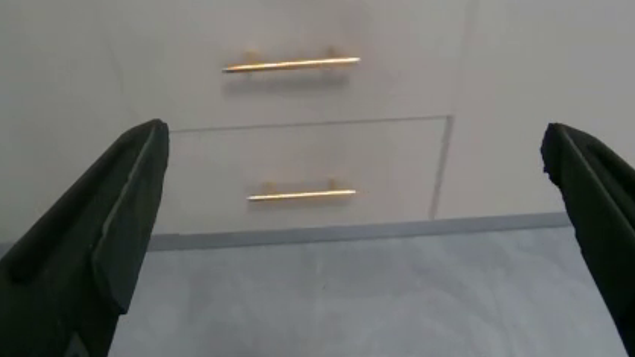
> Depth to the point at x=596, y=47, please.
0.575 m.
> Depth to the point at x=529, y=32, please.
0.556 m.
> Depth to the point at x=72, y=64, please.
0.555 m.
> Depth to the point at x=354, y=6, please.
0.521 m.
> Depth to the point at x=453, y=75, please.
0.596 m.
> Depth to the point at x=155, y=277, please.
0.810 m.
